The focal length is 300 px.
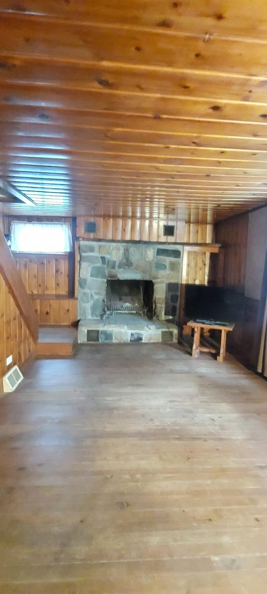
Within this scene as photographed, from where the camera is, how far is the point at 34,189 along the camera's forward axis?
9.98 ft

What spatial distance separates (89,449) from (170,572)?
91 centimetres

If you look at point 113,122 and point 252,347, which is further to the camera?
point 252,347

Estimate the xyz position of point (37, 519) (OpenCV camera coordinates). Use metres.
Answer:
(-0.50, 1.15, 1.57)

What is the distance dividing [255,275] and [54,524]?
11.4 ft

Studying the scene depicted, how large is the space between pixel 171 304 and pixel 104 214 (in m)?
1.86

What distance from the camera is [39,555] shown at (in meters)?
1.40

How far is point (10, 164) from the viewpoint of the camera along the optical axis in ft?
7.49

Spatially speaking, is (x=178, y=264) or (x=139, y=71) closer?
(x=139, y=71)

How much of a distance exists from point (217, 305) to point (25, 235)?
337cm

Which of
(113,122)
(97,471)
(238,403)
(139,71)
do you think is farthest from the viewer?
(238,403)

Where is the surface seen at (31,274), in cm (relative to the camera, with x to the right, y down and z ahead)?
(-177, -39, 511)

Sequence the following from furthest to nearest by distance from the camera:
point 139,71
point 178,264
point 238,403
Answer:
point 178,264, point 238,403, point 139,71

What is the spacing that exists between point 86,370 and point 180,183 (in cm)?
231

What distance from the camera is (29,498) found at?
5.58 feet

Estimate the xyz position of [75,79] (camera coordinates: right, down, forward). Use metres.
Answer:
(-0.25, -0.94, 1.25)

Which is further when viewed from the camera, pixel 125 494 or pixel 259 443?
pixel 259 443

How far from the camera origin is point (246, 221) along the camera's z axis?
4.22m

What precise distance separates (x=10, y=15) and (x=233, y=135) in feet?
4.22

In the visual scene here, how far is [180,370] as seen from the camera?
3.61 metres

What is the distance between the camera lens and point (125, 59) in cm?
114

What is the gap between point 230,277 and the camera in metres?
4.74

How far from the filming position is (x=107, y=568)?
136 cm
